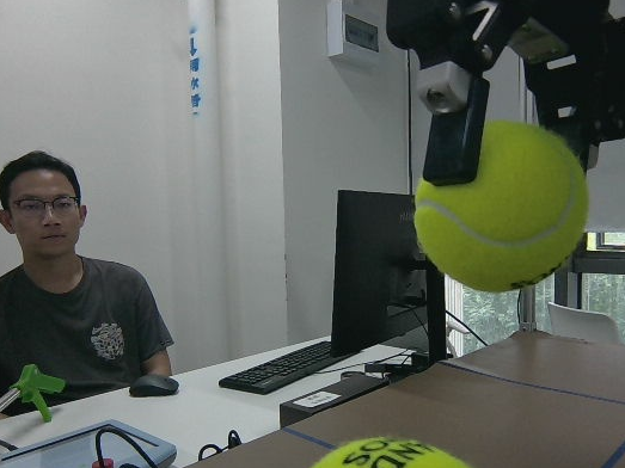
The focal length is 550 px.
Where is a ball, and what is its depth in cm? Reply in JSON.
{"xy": [500, 232], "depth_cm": 19.7}
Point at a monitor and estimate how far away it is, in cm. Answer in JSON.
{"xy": [387, 285], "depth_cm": 118.4}
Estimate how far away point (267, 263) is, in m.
2.49
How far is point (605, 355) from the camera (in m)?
1.16
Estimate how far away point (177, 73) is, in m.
2.57
